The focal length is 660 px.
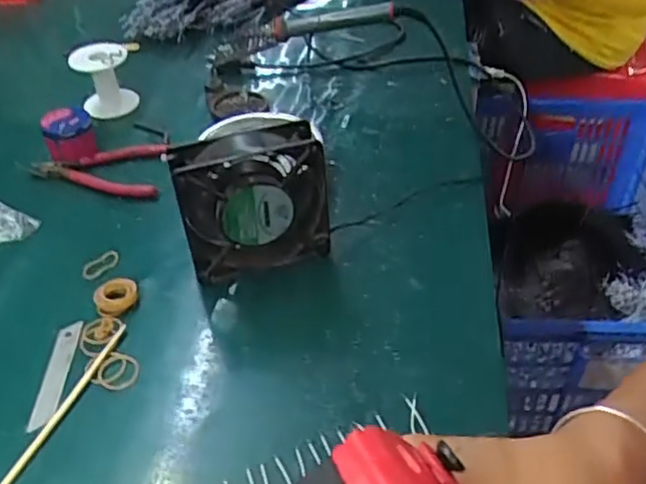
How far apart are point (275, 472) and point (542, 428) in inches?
29.40

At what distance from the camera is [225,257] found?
569 millimetres

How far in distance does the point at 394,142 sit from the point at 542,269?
85.6 cm

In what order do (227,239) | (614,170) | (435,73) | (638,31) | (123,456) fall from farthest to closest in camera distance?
1. (614,170)
2. (638,31)
3. (435,73)
4. (227,239)
5. (123,456)

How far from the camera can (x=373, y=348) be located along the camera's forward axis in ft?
1.666

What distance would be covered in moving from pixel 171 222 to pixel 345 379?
230mm

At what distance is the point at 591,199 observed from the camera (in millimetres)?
1426

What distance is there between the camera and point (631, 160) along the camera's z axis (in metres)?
1.362

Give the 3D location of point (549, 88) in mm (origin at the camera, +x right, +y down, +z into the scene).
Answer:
(420, -285, 1211)

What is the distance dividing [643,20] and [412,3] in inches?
27.98

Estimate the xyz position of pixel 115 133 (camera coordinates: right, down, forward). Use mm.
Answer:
(-242, -127, 775)

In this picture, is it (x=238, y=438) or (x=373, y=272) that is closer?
(x=238, y=438)

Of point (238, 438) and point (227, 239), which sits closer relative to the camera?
point (238, 438)

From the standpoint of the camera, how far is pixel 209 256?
0.575m

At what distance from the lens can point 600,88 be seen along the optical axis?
52.47 inches

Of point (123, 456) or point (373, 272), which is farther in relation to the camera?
point (373, 272)

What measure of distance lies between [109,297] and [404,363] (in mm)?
252

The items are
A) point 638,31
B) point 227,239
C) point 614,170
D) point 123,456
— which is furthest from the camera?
point 614,170

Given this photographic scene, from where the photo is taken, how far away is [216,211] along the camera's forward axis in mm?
544

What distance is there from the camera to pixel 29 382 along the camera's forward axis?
0.497m

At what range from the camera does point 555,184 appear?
1369 mm

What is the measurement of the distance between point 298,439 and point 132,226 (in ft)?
0.946

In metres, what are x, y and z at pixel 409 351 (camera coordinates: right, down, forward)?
(0.066, 0.084, 0.504)
